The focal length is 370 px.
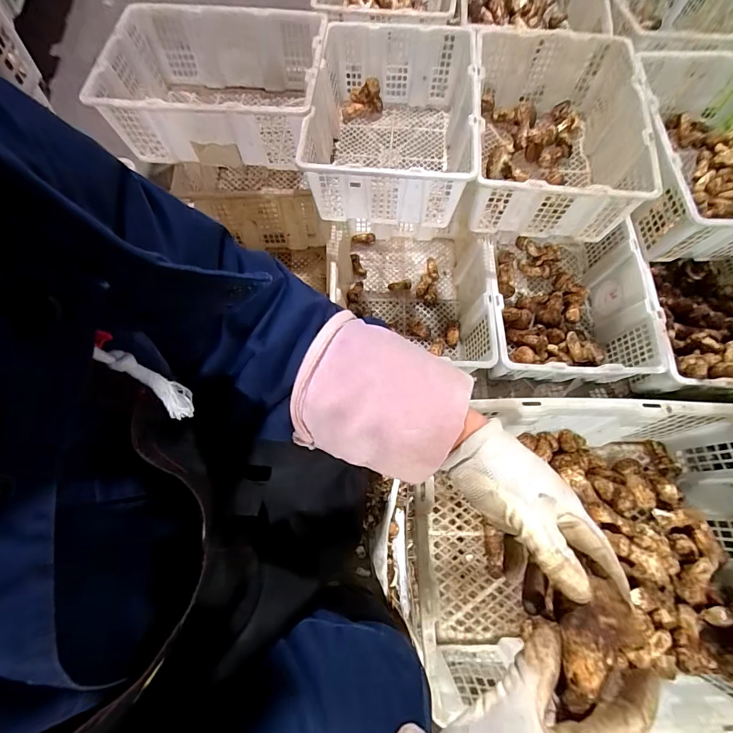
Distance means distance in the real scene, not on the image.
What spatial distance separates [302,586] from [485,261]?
75.3cm

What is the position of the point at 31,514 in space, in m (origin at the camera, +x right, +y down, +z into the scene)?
(-0.121, 0.053, 0.135)

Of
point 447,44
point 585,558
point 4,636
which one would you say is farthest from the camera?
point 447,44

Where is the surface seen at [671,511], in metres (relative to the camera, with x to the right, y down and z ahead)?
(0.474, 0.225, 0.582)

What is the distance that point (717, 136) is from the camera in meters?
0.92

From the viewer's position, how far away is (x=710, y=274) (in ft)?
3.10

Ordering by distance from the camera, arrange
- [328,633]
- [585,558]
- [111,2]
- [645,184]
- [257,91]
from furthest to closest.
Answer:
[111,2] → [257,91] → [645,184] → [328,633] → [585,558]

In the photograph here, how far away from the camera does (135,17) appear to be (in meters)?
0.94

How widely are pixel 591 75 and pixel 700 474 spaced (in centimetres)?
95.5

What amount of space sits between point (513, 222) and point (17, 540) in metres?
0.93

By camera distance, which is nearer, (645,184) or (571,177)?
(645,184)

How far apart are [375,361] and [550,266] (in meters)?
0.91

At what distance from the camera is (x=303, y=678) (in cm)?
33.1

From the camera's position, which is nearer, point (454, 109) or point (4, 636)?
point (4, 636)

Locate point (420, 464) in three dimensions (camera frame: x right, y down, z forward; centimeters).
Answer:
(4.4, 7.9, 30.0)

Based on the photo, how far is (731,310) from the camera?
925mm

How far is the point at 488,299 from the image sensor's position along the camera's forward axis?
32.37 inches

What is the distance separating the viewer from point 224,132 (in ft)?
2.72

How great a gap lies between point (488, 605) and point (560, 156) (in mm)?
1005

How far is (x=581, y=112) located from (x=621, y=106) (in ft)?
0.53

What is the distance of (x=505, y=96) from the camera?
97.6cm

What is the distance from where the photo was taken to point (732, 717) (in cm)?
39.7

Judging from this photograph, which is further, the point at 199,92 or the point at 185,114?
the point at 199,92
